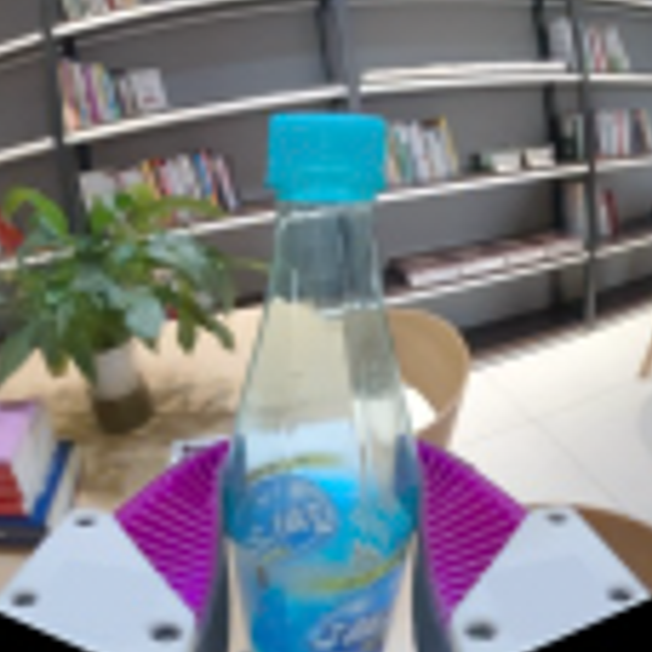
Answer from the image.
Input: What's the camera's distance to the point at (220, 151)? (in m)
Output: 1.92
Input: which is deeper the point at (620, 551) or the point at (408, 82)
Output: point at (408, 82)
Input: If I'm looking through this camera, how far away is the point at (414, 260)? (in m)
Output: 2.15
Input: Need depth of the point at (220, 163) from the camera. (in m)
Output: 1.81
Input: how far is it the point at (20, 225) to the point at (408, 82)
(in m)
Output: 1.70
